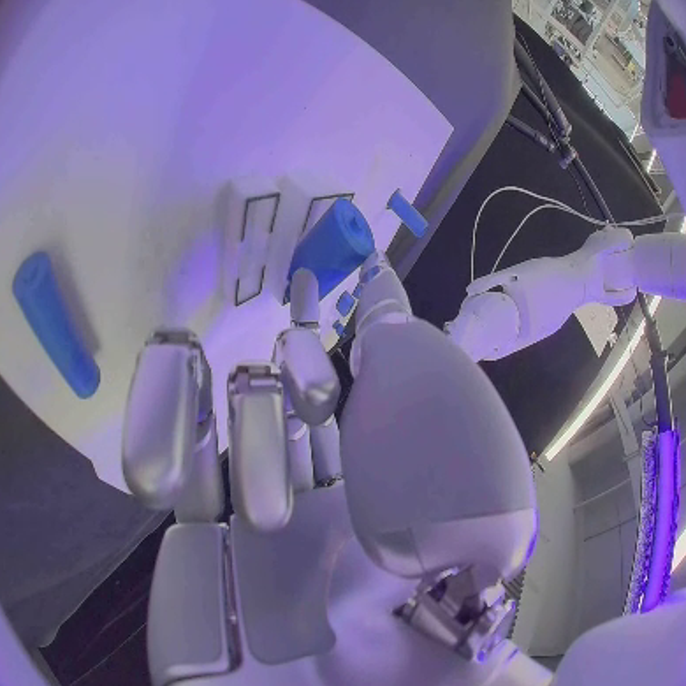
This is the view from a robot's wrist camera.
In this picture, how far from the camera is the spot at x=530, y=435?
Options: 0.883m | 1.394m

0.883m

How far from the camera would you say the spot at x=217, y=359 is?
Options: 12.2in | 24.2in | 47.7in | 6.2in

6.2in

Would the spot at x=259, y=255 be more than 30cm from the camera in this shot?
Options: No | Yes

No

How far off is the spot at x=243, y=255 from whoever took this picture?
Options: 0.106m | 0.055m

0.106m

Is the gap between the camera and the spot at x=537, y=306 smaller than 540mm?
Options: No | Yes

Yes

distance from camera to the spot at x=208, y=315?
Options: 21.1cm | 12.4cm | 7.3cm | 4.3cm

12.4cm

